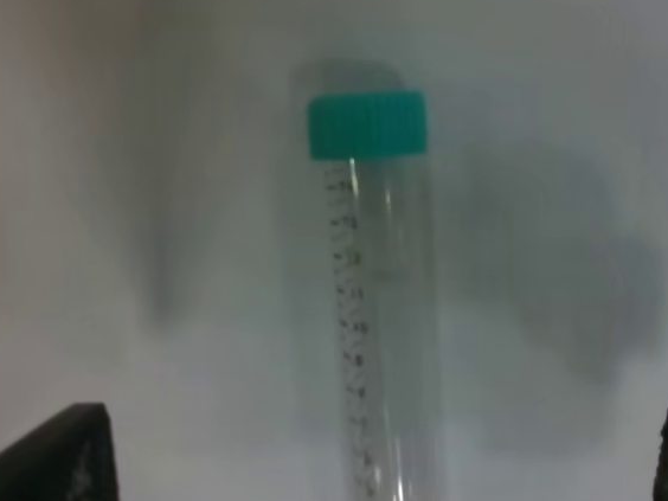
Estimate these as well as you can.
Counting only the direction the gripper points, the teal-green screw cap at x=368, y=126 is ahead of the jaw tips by 4 cm.
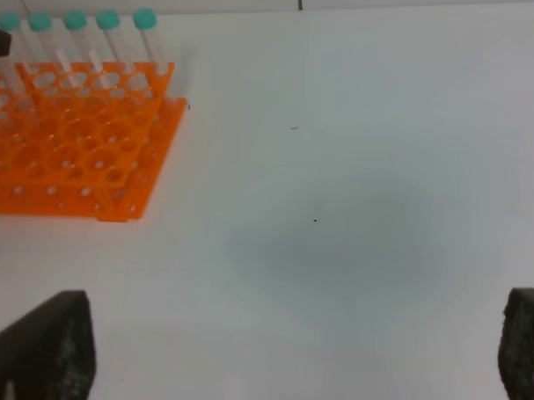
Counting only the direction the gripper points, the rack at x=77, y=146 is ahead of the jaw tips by 38 cm.
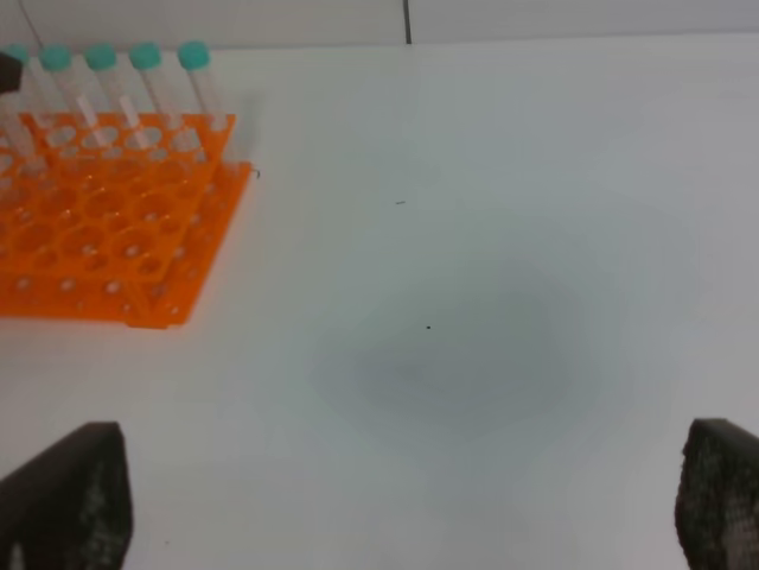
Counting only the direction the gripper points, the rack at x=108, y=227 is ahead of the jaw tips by 38 cm.
